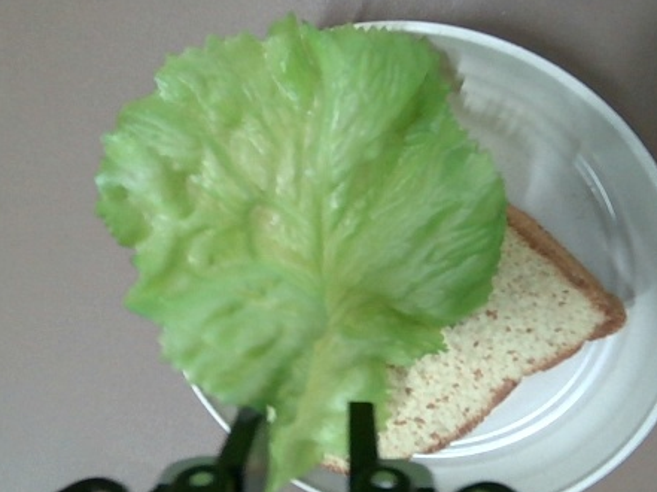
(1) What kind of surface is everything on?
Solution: It all sits on a plain, greyish-brown surface.
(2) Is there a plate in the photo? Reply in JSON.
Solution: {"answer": "yes"}
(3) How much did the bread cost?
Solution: Can't tell from the photo.
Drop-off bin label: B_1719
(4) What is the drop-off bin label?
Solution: The drop-off bin label is B_1719.
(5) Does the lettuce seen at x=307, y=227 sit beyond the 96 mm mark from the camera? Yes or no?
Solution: Yes.
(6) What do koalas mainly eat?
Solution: Eucalyptus leaves.
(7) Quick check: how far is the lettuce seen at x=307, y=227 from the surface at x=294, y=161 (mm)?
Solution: Around 18 mm.
